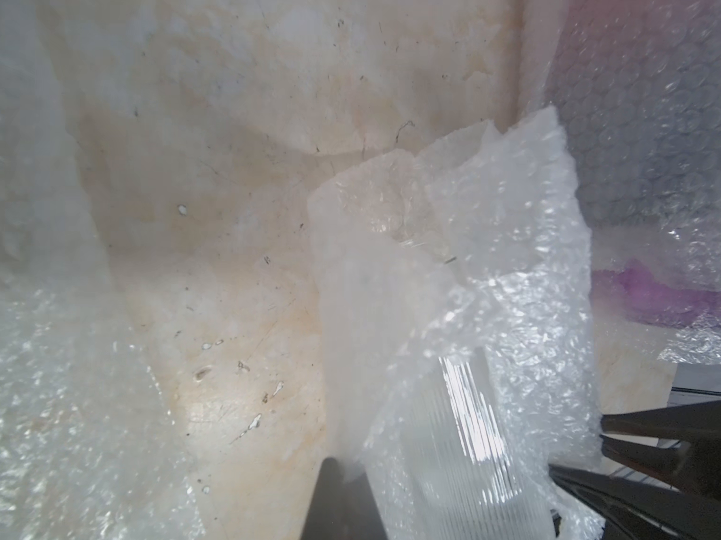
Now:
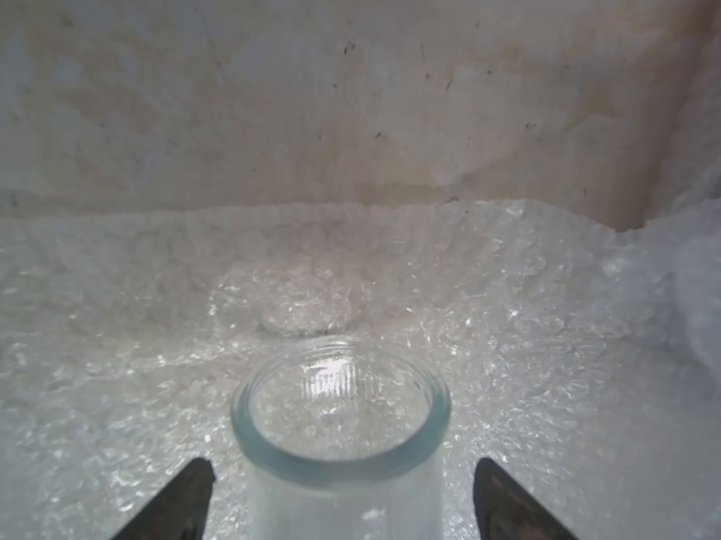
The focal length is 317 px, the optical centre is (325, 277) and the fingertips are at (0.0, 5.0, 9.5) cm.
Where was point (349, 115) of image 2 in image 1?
[344, 64]
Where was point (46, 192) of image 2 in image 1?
[159, 106]
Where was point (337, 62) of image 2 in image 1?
[335, 31]
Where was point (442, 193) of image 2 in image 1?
[401, 115]
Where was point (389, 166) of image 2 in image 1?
[369, 98]
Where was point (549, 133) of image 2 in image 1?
[455, 81]
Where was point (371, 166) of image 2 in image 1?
[359, 97]
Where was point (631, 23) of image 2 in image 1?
[484, 20]
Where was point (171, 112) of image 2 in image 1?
[240, 56]
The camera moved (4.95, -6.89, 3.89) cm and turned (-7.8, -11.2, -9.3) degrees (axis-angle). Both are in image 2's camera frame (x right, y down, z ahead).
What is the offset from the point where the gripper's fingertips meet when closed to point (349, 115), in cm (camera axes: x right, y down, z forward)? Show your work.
Match in image 1: (344, 64)
Lens distortion: small, but non-square pixels can throw off triangulation
Depth by eye ≈ 10.1 cm
Right of the camera ≈ 0.8 cm
Down from the camera ≈ -4.8 cm
From the fingertips = (right, down, depth) - fingertips = (0.8, -4.8, 10.1) - (0.0, 5.0, 9.5) = (0.8, -9.8, 0.6) cm
Between the fingers? no
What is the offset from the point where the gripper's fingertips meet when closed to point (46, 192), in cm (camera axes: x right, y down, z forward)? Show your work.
Match in image 1: (159, 106)
Lens distortion: small
Without the rotation = (159, 106) rotated by (7.8, 11.2, 9.3) degrees = (253, 40)
Parallax in x = 253 - 46 = 207 px
Pixels from centre = 253 - 325 = -72 px
Depth = (focal length * move right - pixels from centre * move ahead) / parallax = (317 * 4.95 - (-72) * 3.89) / 207 = (1569.15 - (-280.08)) / 207 = 1849.23 / 207 = 8.9 cm
Right of the camera = (x - centre x) * depth / focal length = (46 - 325) * 8.9 / 317 = -7.8 cm
Down from the camera = (y - centre y) * depth / focal length = (192 - 277) * 8.9 / 317 = -2.4 cm
From the fingertips = (right, down, depth) - fingertips = (-7.8, -2.4, 8.9) - (0.0, 5.0, 9.5) = (-7.8, -7.4, -0.6) cm
Between the fingers? no
